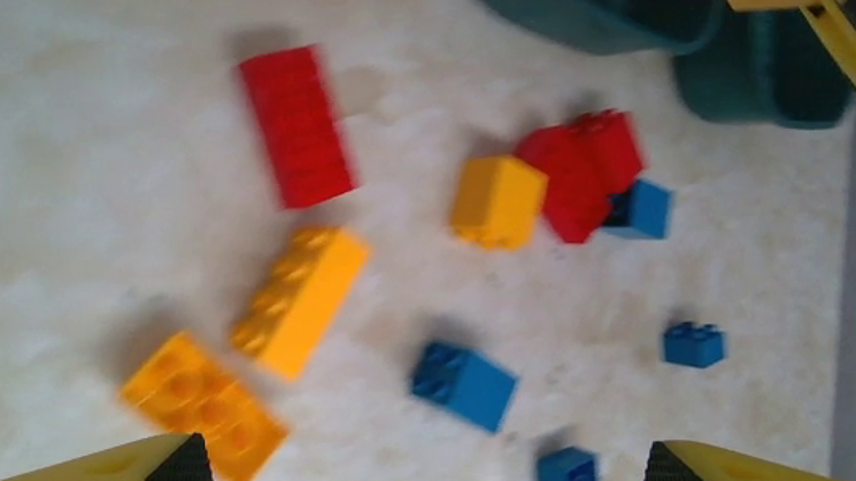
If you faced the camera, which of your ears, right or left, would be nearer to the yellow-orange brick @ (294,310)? Right.
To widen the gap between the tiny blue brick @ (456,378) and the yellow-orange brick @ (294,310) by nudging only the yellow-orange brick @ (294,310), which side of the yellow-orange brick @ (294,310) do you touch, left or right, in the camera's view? Right.
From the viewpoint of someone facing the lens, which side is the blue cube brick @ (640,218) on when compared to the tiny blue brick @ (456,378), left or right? Left.
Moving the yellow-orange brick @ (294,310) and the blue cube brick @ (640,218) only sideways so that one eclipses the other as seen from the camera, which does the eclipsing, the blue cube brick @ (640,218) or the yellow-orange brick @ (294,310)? The yellow-orange brick.
